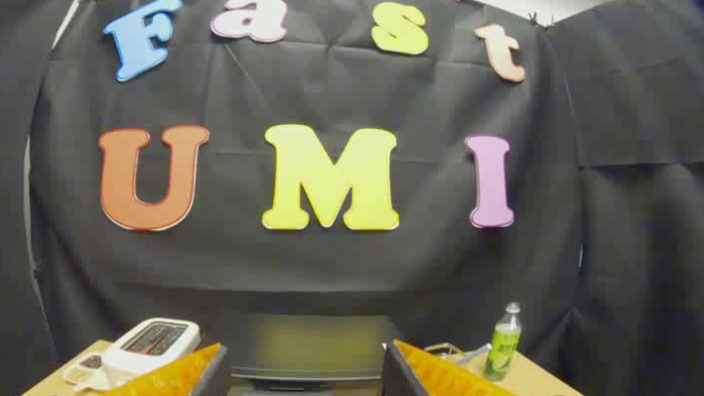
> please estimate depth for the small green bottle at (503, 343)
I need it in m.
0.535m
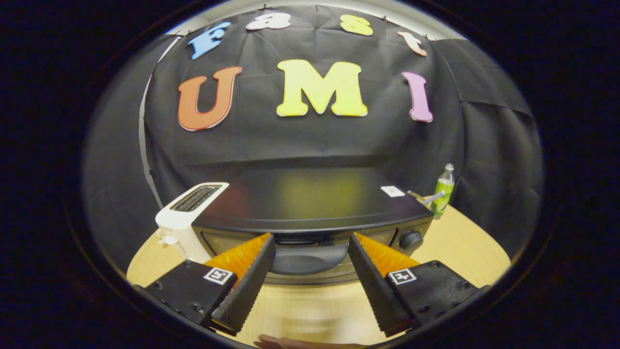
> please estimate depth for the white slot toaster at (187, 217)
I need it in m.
0.193m
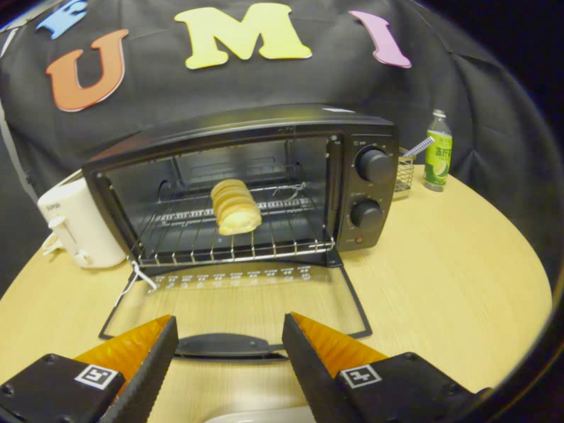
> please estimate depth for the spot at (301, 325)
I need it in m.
0.121m
